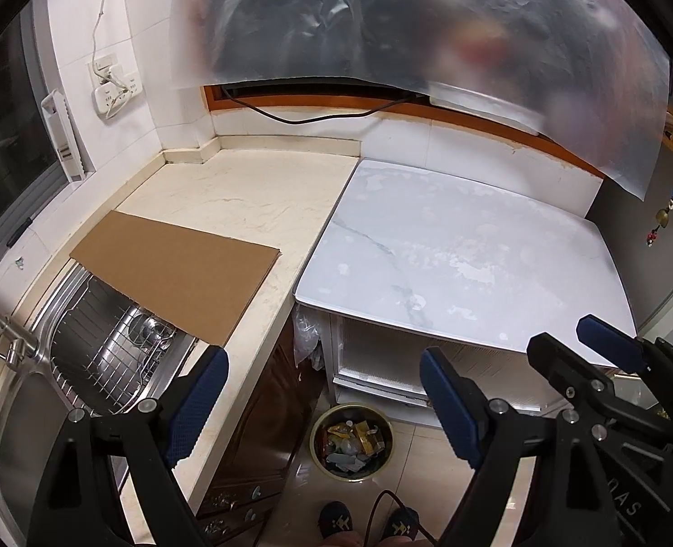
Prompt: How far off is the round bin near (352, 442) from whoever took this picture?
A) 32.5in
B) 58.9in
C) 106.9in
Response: A)

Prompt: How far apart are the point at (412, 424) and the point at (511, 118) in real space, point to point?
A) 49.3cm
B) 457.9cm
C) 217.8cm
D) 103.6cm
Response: D)

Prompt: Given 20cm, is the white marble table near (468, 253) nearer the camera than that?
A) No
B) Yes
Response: A)

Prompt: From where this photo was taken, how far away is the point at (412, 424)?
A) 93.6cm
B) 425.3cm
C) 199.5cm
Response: A)

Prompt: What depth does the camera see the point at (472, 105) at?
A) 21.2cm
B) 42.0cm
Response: B)

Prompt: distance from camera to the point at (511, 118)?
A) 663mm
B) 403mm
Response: B)

